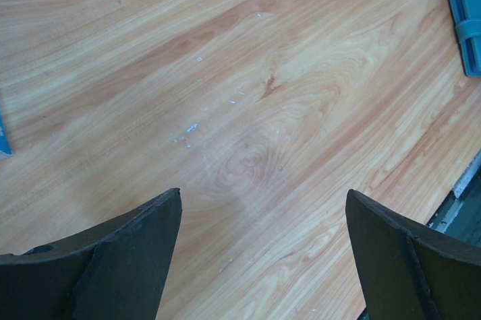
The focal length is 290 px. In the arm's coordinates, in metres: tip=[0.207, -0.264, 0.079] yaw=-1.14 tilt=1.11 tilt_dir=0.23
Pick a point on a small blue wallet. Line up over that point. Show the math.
Small blue wallet: at (480, 34)
Where the gripper would land: (226, 200)
Offset right in the picture ≈ 0.293 m
Offset up in the picture ≈ 0.201 m
Picture right, in the arm's axes = (cos(yaw), sin(yaw)) = (cos(-1.14), sin(-1.14)) = (0.418, -0.909)
Picture up, in the arm's axes = (-sin(yaw), cos(yaw)) = (0.909, 0.418)
Move = offset right × picture right + offset up × picture up = 0.293 × (0.418, -0.909) + 0.201 × (0.909, 0.418) = (0.305, -0.182) m
New position = tip + move = (0.207, -0.264) + (0.305, -0.182) = (0.512, -0.446) m
Length of the move = √(0.305² + (-0.182)²) = 0.355 m
Lined up before moving (within 0.02 m)? 0.355 ≥ 0.02, so no
